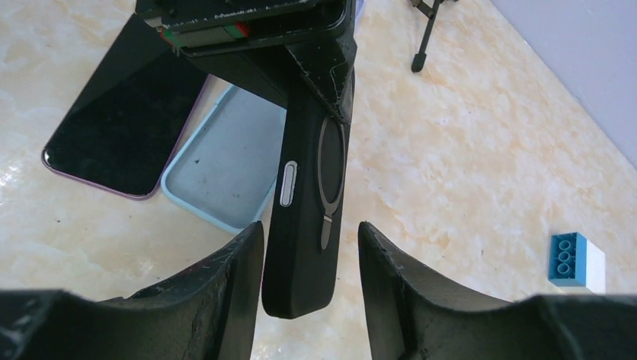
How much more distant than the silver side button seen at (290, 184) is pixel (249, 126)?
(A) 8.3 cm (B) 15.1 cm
(B)
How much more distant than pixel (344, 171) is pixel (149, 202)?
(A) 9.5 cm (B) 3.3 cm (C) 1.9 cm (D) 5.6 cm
(D)
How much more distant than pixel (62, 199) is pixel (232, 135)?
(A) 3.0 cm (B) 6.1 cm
(B)
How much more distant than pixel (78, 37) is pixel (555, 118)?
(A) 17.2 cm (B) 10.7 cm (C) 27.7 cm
(C)
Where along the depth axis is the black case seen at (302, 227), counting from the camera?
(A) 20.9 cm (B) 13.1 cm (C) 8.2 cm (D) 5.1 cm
(B)
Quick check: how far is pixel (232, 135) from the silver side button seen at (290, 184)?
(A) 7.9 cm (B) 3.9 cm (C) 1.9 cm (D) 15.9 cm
(D)
